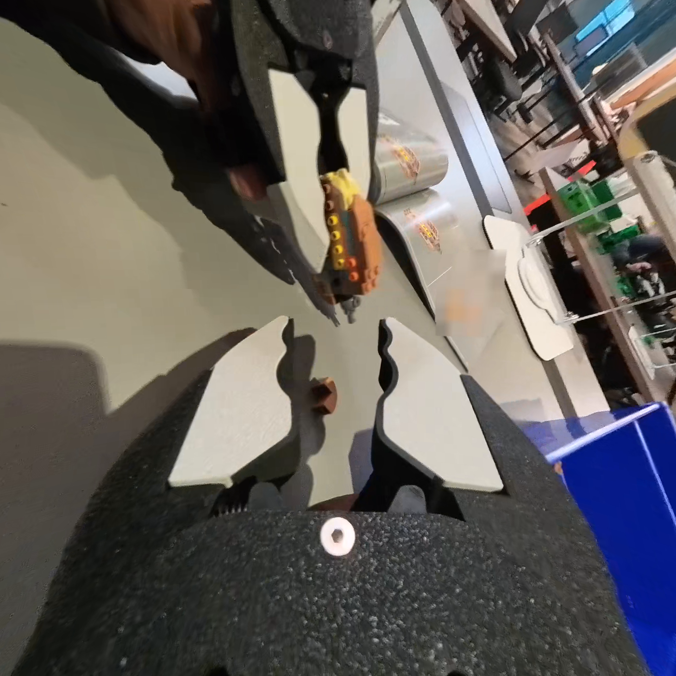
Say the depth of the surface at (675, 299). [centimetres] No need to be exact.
123 cm.

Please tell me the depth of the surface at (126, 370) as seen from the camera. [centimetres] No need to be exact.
13 cm.

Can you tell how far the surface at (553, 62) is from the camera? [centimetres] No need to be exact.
Roughly 312 cm from the viewpoint.

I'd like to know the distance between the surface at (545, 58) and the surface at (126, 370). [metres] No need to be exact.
Close to 5.06 m.

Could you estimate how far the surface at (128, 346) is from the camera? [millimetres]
I'd estimate 137 mm.

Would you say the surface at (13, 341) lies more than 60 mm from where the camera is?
yep

